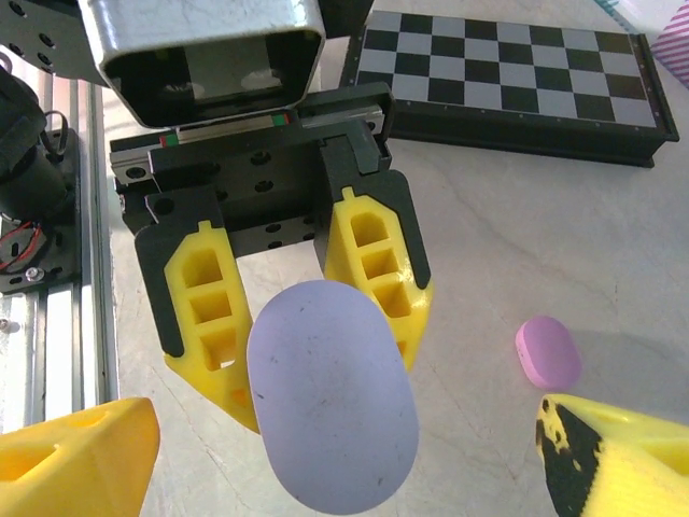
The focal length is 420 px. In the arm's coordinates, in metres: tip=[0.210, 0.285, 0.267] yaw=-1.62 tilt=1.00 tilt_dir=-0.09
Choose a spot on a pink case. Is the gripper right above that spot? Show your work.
Pink case: pixel (550, 352)
Spot straight below the gripper: (344, 425)
Gap right in the image ~ 0.177 m
Gap up in the image ~ 0.090 m
Image right, in the arm's axes = (cos(yaw), sin(yaw)) = (cos(-1.62), sin(-1.62)) = (-0.049, -0.999)
Image up, in the arm's axes = (-sin(yaw), cos(yaw)) = (0.999, -0.049)
Move = gap right * image right + gap up * image up = 0.177 * (-0.049, -0.999) + 0.090 * (0.999, -0.049) = (0.081, -0.181) m
Goal = tip + move = (0.210, 0.285) + (0.081, -0.181) = (0.291, 0.104) m
Distance to move = sqrt(0.081**2 + (-0.181)**2) = 0.198 m
Lined up (within 0.02 m)? 0.198 >= 0.02, so no
